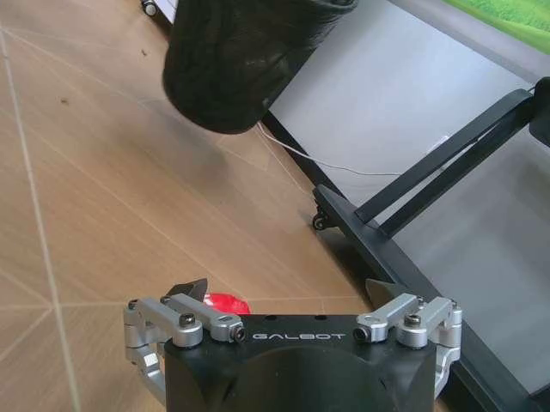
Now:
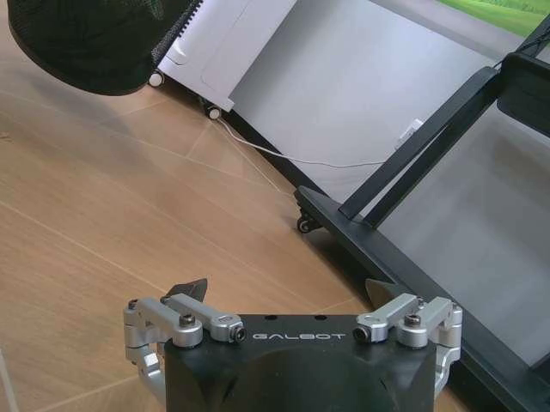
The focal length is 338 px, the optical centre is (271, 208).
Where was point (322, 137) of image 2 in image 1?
[350, 144]
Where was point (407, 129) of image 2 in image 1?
[434, 145]
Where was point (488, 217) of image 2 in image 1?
[506, 240]
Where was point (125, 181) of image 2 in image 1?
[160, 156]
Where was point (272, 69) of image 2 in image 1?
[309, 73]
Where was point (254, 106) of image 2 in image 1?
[289, 108]
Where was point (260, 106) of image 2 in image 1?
[294, 109]
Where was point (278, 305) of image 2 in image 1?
[283, 285]
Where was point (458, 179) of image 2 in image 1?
[480, 199]
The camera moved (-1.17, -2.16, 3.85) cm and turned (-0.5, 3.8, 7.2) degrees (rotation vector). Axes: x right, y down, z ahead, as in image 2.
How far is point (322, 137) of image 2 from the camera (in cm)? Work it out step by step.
In image 1: (350, 144)
Lens distortion: small
Corrected for the turn = (350, 144) rotated by (0.5, -3.8, -7.2) degrees = (318, 134)
Disparity in x = 318 - 322 = -4 px, too small to triangulate
Depth ≈ 123.7 cm
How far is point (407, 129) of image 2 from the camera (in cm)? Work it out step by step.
In image 1: (434, 145)
Lens distortion: small
Corrected for the turn = (434, 145) rotated by (0.5, -3.8, -7.2) degrees = (399, 126)
Disparity in x = 399 - 407 = -8 px, too small to triangulate
Depth ≈ 108.3 cm
